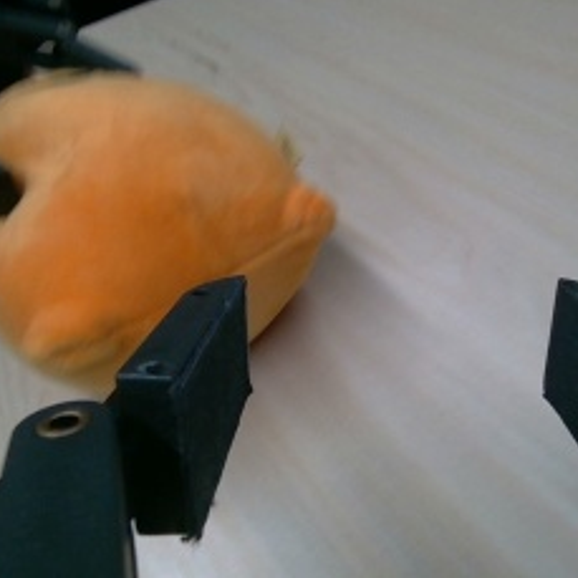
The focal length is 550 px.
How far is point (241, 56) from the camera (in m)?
0.42
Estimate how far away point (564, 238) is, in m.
0.24
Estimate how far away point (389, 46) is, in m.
0.40
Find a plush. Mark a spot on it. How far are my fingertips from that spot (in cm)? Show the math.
Where the fingertips would meet: pixel (388, 307), depth: about 11.2 cm
Plush: pixel (170, 205), depth: about 16.7 cm
Forward = object depth - fingertip depth = 16.7 - 11.2 = 5.5 cm
Right of the fingertips: about -6.2 cm
Down from the fingertips: about -2.8 cm
Straight-line distance = sqrt(forward^2 + right^2 + down^2) = sqrt(5.5^2 + (-6.2)^2 + (-2.8)^2) = 8.7 cm
